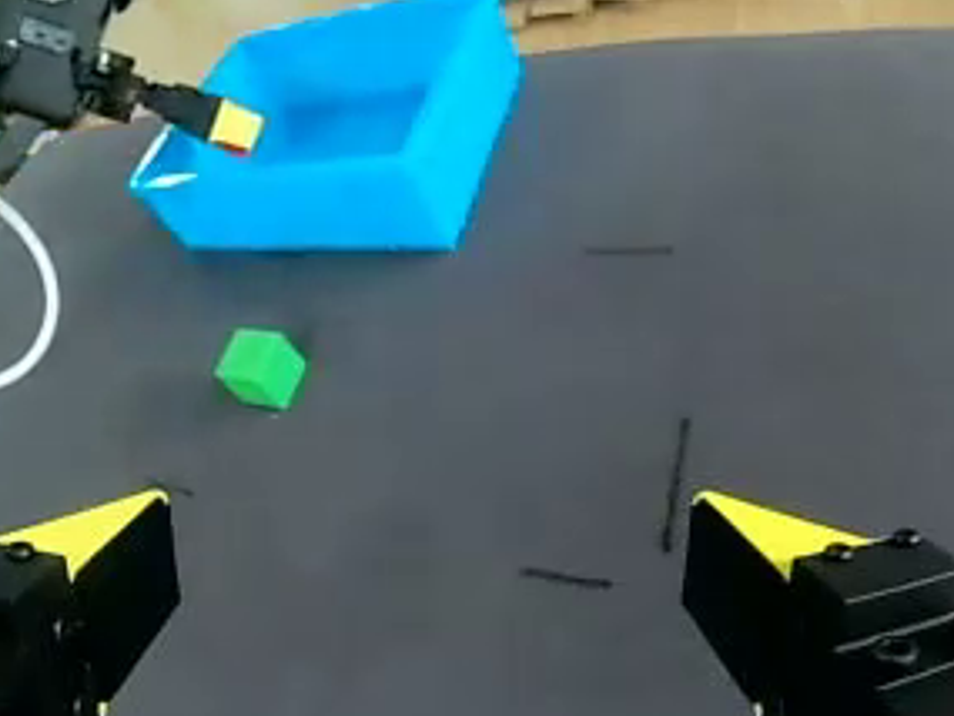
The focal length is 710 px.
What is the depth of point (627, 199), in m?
0.369
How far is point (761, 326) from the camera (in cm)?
29.1
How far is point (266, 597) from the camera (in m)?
0.293
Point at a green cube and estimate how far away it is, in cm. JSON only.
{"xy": [259, 366], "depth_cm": 35.0}
